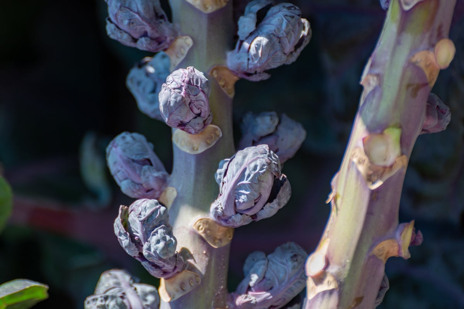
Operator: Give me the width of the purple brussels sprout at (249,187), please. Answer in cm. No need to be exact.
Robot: Approx. 3 cm
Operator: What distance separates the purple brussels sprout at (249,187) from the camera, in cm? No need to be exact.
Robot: Approx. 32 cm
